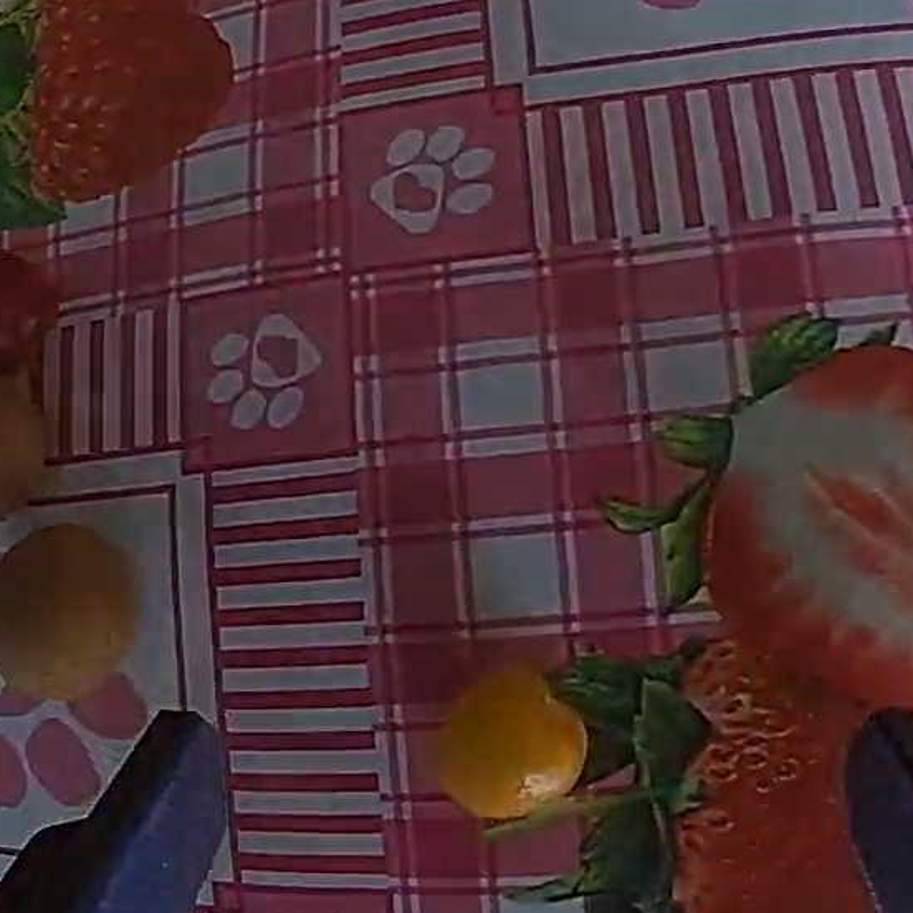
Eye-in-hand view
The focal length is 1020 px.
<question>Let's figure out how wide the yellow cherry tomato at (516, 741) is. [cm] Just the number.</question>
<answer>1.9</answer>
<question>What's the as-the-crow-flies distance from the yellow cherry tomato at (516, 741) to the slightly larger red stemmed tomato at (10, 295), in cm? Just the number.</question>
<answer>10.7</answer>
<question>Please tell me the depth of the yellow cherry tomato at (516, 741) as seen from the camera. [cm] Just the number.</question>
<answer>12.5</answer>
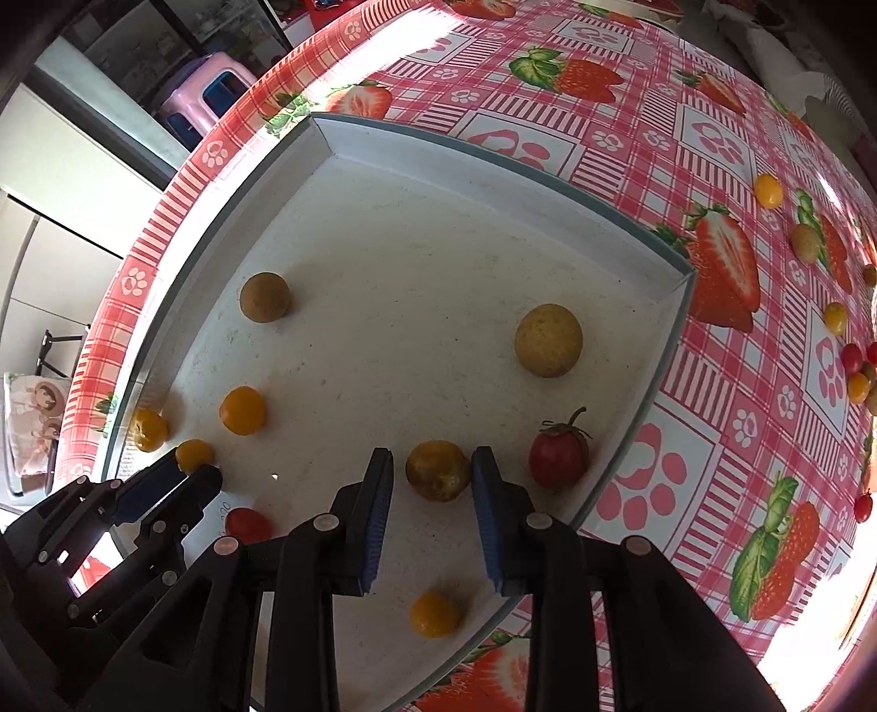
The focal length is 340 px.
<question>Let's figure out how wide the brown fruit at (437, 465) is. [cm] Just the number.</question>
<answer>2.2</answer>
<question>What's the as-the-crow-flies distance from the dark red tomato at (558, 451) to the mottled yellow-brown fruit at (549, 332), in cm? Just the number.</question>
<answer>4.0</answer>
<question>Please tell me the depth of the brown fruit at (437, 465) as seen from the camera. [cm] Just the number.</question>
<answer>10.9</answer>
